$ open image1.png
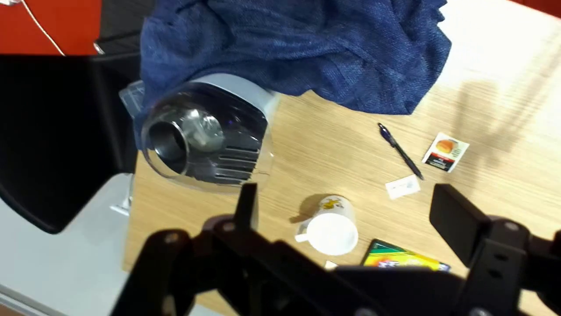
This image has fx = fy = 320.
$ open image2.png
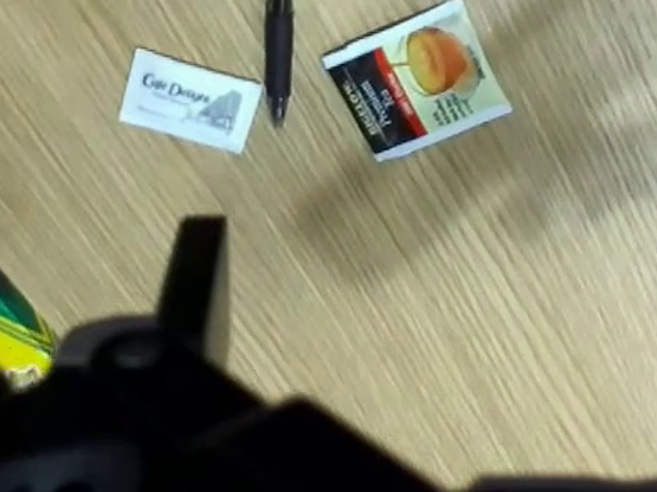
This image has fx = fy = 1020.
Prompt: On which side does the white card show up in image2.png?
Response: left

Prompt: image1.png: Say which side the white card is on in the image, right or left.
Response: right

